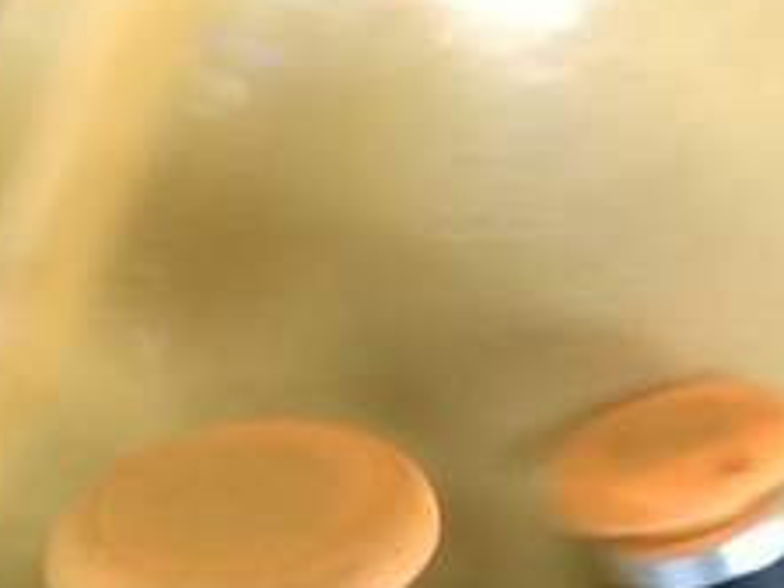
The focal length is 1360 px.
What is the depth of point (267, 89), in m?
0.20
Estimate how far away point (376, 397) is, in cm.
21.1
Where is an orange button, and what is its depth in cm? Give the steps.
Location: (236, 547)
Endpoints: (50, 549), (432, 549)
Span in pixels = 432 - 50 = 382 px
True span ≈ 3.9 cm
Depth = focal length · true span / span in pixels = 1360 · 3.9 / 382 = 13.9 cm
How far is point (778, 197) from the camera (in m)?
0.21
